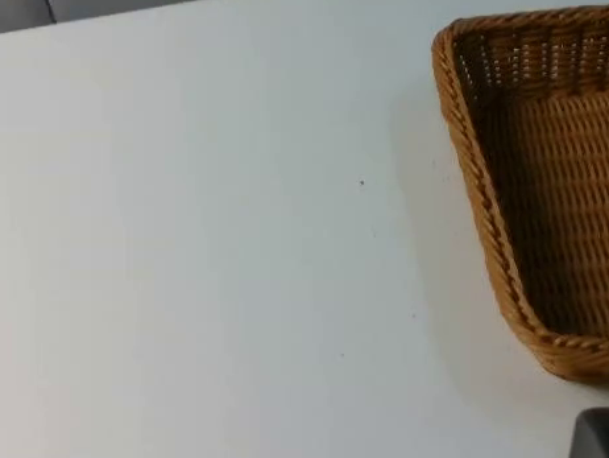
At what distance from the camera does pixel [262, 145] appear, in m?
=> 0.618 m.
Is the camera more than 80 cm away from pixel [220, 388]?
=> Nope.
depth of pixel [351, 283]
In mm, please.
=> 525 mm.
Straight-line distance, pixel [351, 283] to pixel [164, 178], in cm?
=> 17.1 cm.
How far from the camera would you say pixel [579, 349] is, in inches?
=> 16.5 in.
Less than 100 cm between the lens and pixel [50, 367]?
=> Yep.
